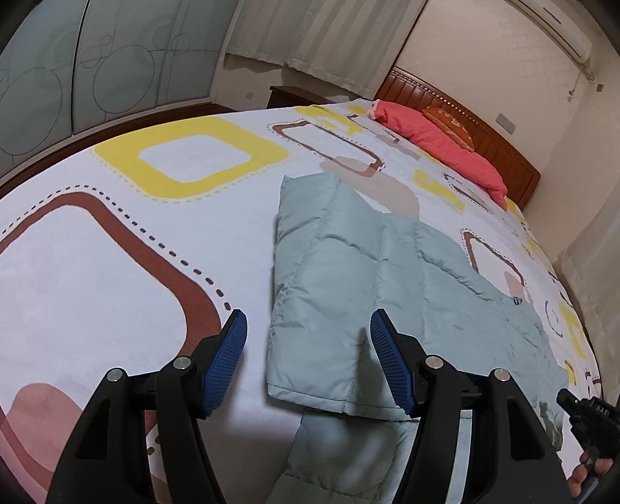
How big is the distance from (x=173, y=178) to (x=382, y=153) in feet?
1.88

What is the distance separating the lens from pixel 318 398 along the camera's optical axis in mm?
115

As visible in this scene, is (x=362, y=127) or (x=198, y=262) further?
(x=362, y=127)

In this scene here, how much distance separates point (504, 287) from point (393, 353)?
46.3 centimetres

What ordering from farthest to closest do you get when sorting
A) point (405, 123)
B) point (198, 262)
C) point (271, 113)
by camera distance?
point (405, 123), point (271, 113), point (198, 262)

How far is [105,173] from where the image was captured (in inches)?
7.73

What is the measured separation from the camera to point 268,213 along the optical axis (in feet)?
0.83

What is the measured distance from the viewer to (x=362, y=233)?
20.9 cm

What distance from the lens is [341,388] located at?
0.397 feet

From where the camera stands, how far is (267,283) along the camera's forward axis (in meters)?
0.19

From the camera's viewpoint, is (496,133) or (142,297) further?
(496,133)

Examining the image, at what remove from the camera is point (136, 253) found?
16.0 centimetres

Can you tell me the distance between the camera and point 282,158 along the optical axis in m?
0.36

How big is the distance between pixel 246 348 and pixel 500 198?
141.1cm

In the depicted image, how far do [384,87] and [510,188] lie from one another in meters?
1.18

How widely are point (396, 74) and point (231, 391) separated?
1.88 metres

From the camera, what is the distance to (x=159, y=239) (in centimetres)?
17.8

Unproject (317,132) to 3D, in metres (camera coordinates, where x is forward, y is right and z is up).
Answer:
(0.551, 0.019, 0.290)

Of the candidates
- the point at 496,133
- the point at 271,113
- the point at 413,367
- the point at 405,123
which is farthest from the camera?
the point at 496,133

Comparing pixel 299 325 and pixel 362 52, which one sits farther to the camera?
pixel 362 52

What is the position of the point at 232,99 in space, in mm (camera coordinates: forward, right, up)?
(1868, -705, 1396)

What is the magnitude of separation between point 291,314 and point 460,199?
73.8 cm

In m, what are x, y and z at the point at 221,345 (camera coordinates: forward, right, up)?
(0.086, -0.034, -0.036)
